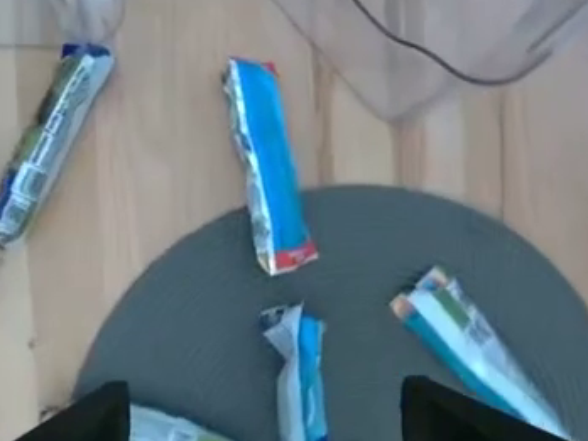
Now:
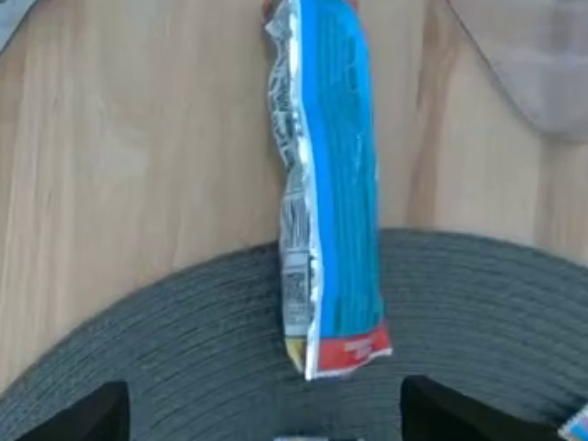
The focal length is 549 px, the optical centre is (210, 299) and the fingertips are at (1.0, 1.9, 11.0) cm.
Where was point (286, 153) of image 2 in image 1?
[244, 157]
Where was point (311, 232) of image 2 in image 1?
[261, 198]
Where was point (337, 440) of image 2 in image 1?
[291, 303]
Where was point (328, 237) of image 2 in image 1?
[271, 199]
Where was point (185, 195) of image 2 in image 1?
[193, 186]
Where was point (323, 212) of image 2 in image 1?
[266, 186]
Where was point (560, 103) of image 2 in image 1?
[397, 101]
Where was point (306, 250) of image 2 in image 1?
[260, 208]
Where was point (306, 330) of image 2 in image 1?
[267, 249]
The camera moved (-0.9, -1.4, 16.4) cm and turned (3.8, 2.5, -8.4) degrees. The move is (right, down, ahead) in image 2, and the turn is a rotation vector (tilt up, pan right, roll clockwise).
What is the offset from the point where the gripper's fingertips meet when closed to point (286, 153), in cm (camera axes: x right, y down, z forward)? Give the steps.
Match in image 1: (244, 157)
Lens distortion: small
With the camera's turn undone = (244, 157) rotated by (-3.8, -2.5, 8.4) degrees = (237, 200)
Disparity in x = 237 - 286 = -49 px
Pixels from centre = 237 - 210 = 27 px
Depth = (focal length × move right - pixels from centre × move ahead) / disparity = (549 × (-0.9) - 27 × 16.4) / (-49) = (-494.1 - 442.8) / (-49) = -936.9 / (-49) = 19.1 cm
Right of the camera = (x - centre x) × depth / focal length = (286 - 210) × 19.1 / 549 = 2.6 cm
Down from the camera = (y - centre y) × depth / focal length = (153 - 299) × 19.1 / 549 = -5.1 cm
From the fingertips = (right, down, depth) - fingertips = (2.6, -5.1, 19.1) - (1.0, 1.9, 11.0) = (1.6, -7.0, 8.1) cm
Between the fingers? no
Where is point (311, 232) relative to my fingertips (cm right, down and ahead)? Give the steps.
Match in image 1: (261, 198)
Lens distortion: small
With the camera's turn undone = (261, 198) rotated by (-3.8, -2.5, 8.4) degrees = (248, 242)
Disparity in x = 248 - 311 = -63 px
Pixels from centre = 248 - 210 = 38 px
Depth = (focal length × move right - pixels from centre × move ahead) / disparity = (549 × (-0.9) - 38 × 16.4) / (-63) = (-494.1 - 623.2) / (-63) = -1117.3 / (-63) = 17.7 cm
Right of the camera = (x - centre x) × depth / focal length = (311 - 210) × 17.7 / 549 = 3.3 cm
Down from the camera = (y - centre y) × depth / focal length = (232 - 299) × 17.7 / 549 = -2.2 cm
From the fingertips = (right, down, depth) - fingertips = (3.3, -2.2, 17.7) - (1.0, 1.9, 11.0) = (2.3, -4.1, 6.7) cm
Between the fingers? no
